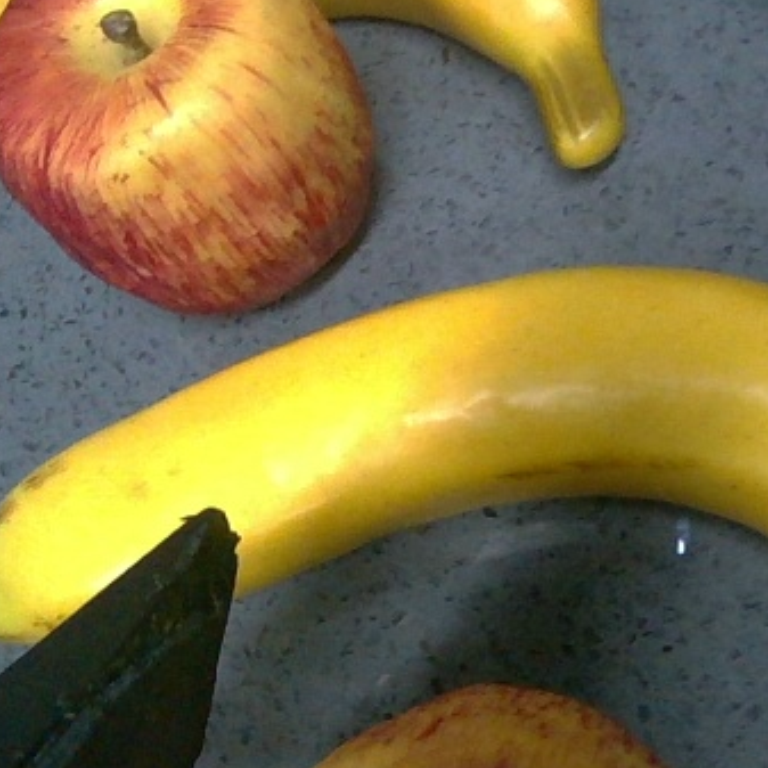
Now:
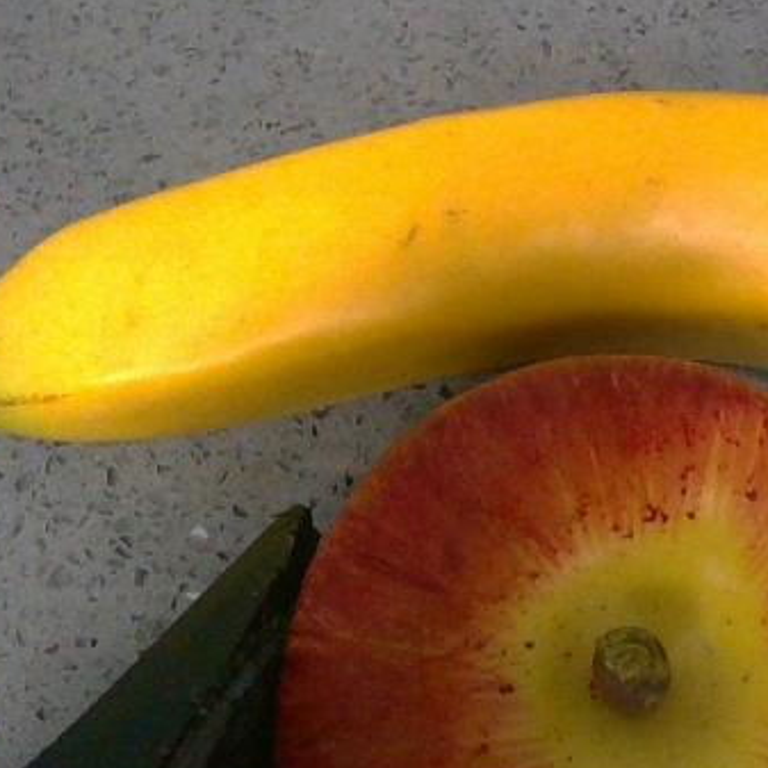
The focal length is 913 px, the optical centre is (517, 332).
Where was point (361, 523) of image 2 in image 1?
moved
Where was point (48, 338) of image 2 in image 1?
out of view
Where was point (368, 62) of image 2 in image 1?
out of view
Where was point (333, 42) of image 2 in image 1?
out of view
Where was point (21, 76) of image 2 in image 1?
out of view
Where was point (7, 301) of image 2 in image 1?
out of view
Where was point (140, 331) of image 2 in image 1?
out of view
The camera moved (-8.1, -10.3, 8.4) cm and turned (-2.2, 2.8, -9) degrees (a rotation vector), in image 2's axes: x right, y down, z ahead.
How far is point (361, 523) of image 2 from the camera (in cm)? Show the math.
Match in image 1: it moved, so can't triangulate
Depth by eye ~ 7.9 cm
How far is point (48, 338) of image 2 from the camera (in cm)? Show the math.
Match in image 1: out of view, so can't triangulate
Depth by eye ~ 12.3 cm
